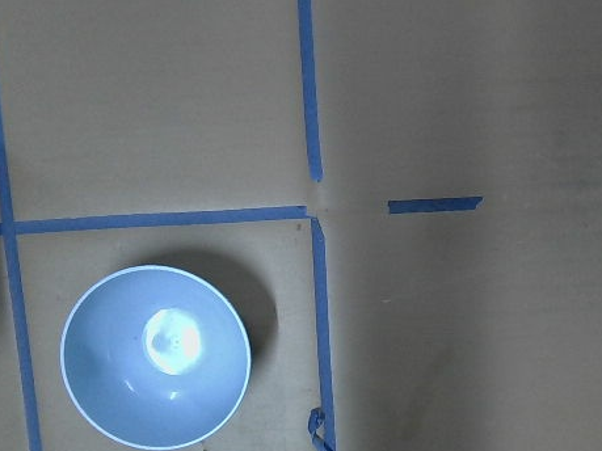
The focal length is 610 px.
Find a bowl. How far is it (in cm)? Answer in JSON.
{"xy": [155, 346], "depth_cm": 48.3}
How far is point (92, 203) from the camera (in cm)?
46.9
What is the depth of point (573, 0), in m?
0.455
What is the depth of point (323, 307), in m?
0.484
